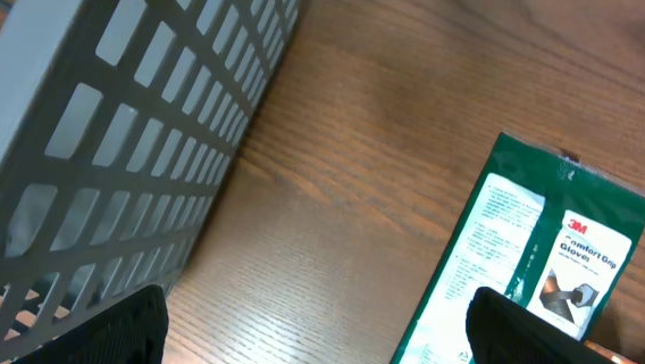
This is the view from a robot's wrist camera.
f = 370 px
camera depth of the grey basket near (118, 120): 138 mm
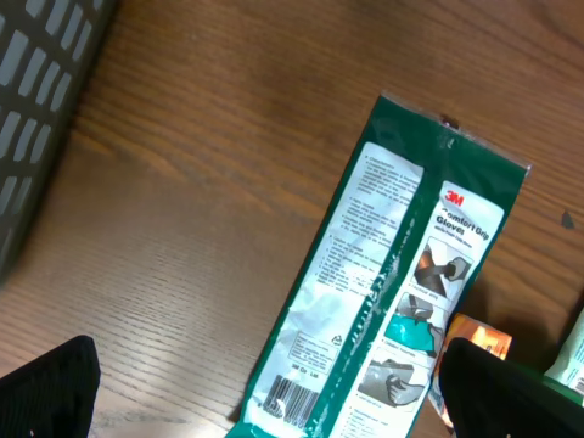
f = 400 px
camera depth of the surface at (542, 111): 341 mm
